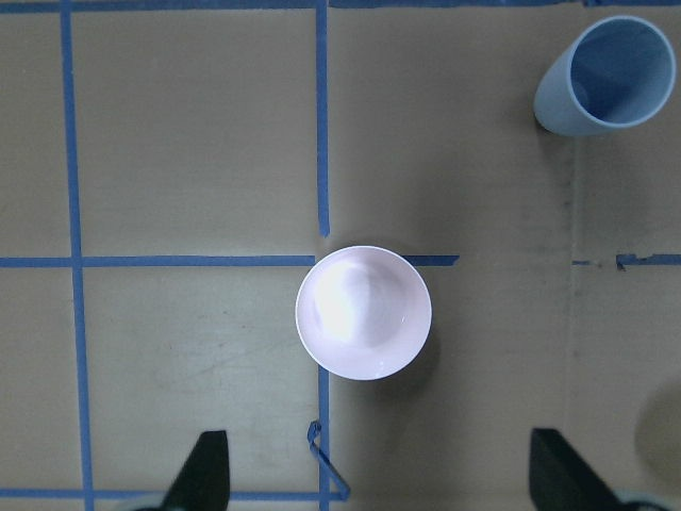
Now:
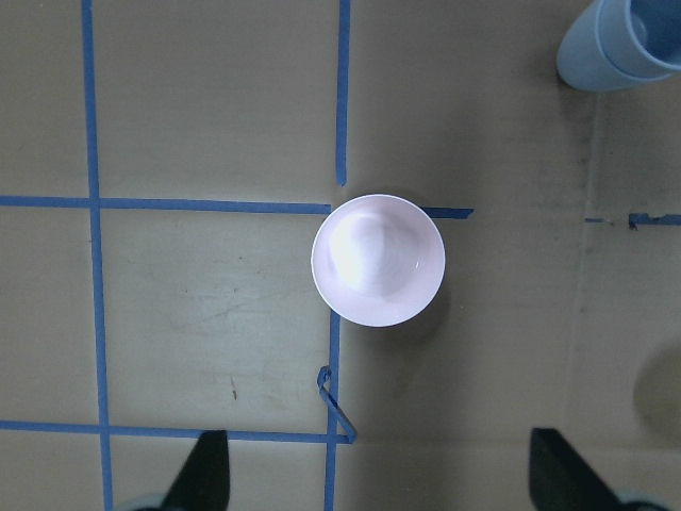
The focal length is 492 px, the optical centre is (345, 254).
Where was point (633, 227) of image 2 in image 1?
[621, 268]
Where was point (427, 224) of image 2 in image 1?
[411, 273]
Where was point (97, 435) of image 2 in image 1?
[81, 500]
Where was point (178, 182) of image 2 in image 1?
[160, 238]
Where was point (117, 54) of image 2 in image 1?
[98, 115]
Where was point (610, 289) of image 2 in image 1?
[602, 331]
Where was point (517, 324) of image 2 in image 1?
[510, 370]
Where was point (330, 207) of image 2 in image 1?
[314, 258]
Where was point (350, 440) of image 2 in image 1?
[343, 497]
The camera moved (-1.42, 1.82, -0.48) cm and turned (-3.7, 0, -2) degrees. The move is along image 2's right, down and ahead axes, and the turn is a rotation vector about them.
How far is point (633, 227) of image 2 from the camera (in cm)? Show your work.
Same point in image 1: (621, 268)
Lens distortion: small
With the camera's turn undone = (621, 268) rotated by (3.7, 0, 2) degrees = (621, 246)
Parallax in y = 246 - 227 = 19 px
Pixels from centre = 246 - 254 = -8 px
Depth = (focal length * move down - pixels from centre * move ahead) / parallax = (492 * 1.82 - (-8) * (-0.48)) / 19 = (895.44 - 3.84) / 19 = 891.6 / 19 = 46.9 cm
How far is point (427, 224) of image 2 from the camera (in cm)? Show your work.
Same point in image 1: (411, 273)
Lens distortion: small
With the camera's turn undone = (411, 273) rotated by (3.7, 0, 2) degrees = (411, 244)
Parallax in y = 244 - 224 = 20 px
Pixels from centre = 244 - 254 = -10 px
Depth = (focal length * move down - pixels from centre * move ahead) / parallax = (492 * 1.82 - (-10) * (-0.48)) / 20 = (895.44 - 4.8) / 20 = 890.64 / 20 = 44.5 cm
